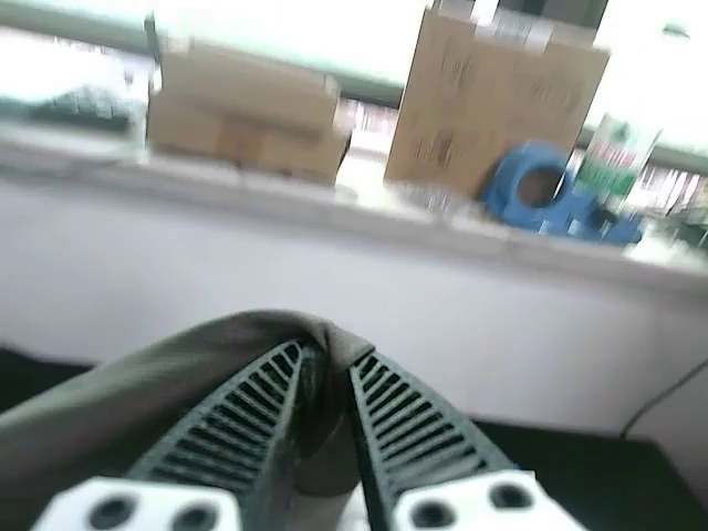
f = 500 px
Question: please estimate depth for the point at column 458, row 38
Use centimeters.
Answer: Roughly 51.3 centimeters from the viewpoint.

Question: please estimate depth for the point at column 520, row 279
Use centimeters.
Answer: Roughly 58.7 centimeters from the viewpoint.

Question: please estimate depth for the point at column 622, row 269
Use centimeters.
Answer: Roughly 57.6 centimeters from the viewpoint.

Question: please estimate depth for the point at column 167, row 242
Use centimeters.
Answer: Roughly 56.4 centimeters from the viewpoint.

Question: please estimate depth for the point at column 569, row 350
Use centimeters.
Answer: Roughly 62.5 centimeters from the viewpoint.

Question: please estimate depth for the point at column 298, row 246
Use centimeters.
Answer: Roughly 57.1 centimeters from the viewpoint.

